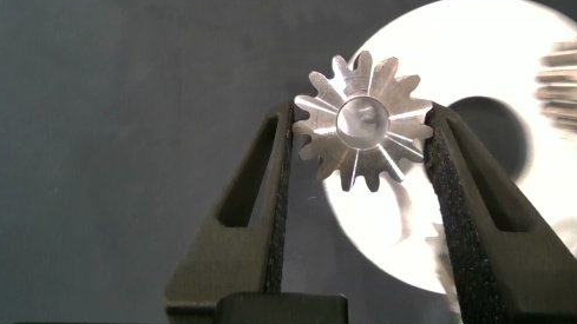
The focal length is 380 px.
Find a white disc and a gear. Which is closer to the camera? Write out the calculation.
White disc: pixel (472, 41), depth ≈ 16.5 cm
Gear: pixel (365, 125), depth ≈ 11.3 cm
Depths: 11.3 < 16.5
Closer: gear
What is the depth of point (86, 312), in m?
0.192
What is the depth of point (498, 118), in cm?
17.6
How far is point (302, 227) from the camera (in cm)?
18.4
